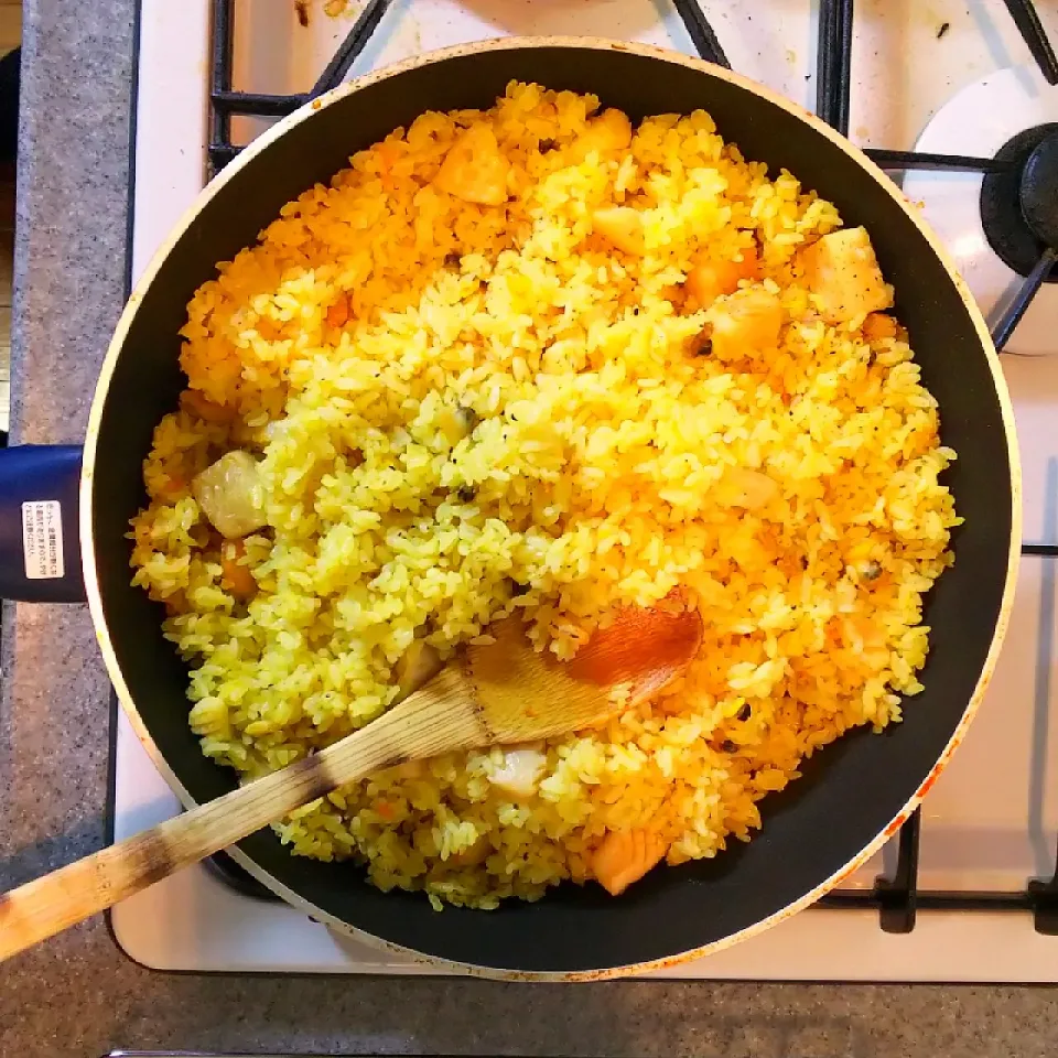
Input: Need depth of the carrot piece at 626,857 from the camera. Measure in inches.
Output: Around 19.5 inches.
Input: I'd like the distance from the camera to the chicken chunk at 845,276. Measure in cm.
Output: Around 50.1 centimeters.
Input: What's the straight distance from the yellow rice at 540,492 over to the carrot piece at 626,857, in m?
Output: Around 0.115 meters.
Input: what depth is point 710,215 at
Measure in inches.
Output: Around 19.5 inches.
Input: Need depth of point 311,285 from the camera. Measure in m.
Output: Around 0.491 meters.
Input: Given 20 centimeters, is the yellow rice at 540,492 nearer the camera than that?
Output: No.
